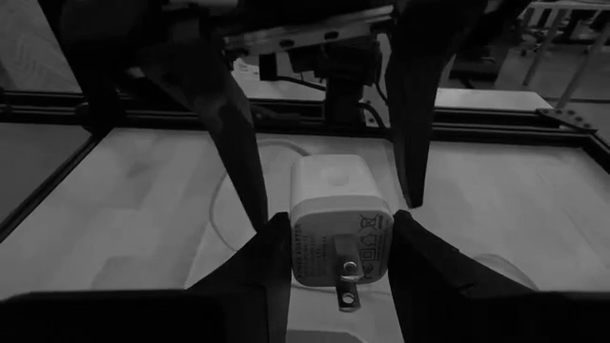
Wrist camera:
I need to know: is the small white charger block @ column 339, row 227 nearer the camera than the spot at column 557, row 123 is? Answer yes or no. yes
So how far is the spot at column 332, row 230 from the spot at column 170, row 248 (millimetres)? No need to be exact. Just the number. 271
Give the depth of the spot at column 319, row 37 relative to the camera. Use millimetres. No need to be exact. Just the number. 136
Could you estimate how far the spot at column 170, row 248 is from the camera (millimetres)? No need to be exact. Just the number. 312
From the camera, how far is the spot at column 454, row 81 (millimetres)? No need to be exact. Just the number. 2664
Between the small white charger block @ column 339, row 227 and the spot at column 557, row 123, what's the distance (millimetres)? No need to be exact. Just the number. 546
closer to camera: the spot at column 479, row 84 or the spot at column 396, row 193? spot at column 396, row 193
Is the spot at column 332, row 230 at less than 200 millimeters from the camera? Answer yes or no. yes
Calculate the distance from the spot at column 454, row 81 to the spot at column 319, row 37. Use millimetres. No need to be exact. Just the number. 2924
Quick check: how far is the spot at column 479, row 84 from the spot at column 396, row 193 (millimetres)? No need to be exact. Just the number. 2784
